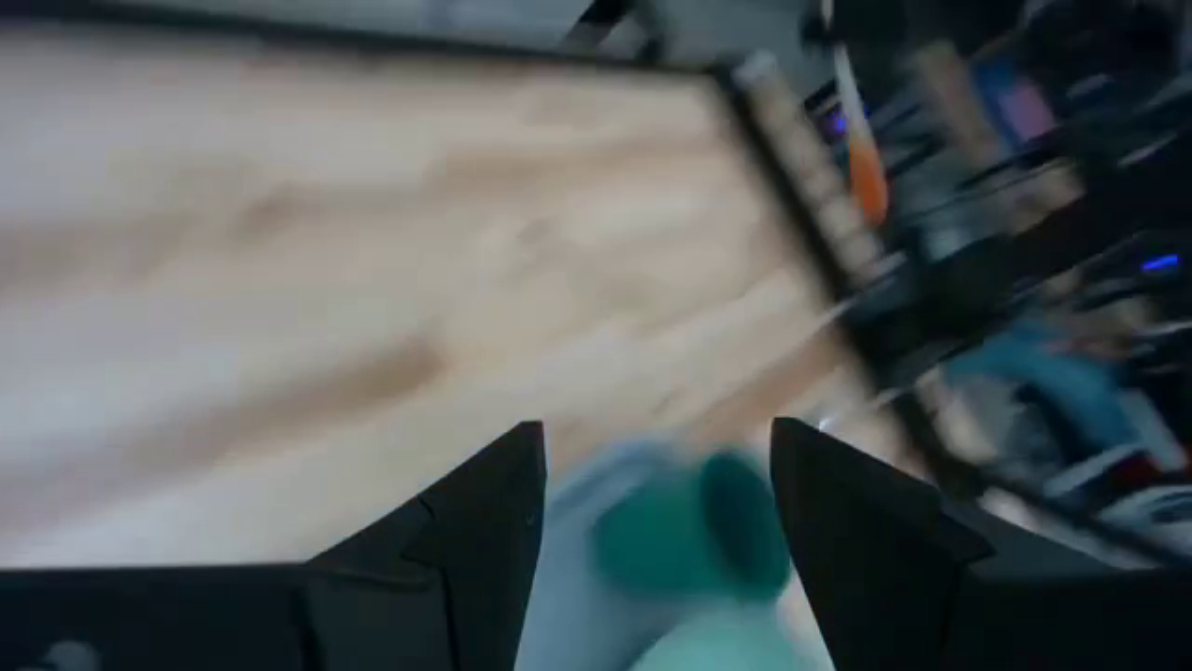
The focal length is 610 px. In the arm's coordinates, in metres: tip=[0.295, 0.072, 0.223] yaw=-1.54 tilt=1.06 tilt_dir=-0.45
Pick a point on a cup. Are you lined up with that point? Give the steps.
Cup: at (690, 532)
Where the gripper would land, going straight down: (293, 591)
Gap right in the picture ≈ 0.143 m
Gap up in the picture ≈ 0.029 m
Picture right, in the arm's axes = (cos(yaw), sin(yaw)) = (cos(-1.54), sin(-1.54)) = (0.031, -1.000)
Picture up, in the arm's axes = (-sin(yaw), cos(yaw)) = (1.000, 0.031)
Move = gap right * picture right + gap up * picture up = 0.143 * (0.031, -1.000) + 0.029 * (1.000, 0.031) = (0.033, -0.142) m
Target = tip + move = (0.295, 0.072) + (0.033, -0.142) = (0.328, -0.070) m
Distance to move = sqrt(0.033^2 + (-0.142)^2) = 0.146 m
Lined up (within 0.02 m)? 0.146 >= 0.02, so no
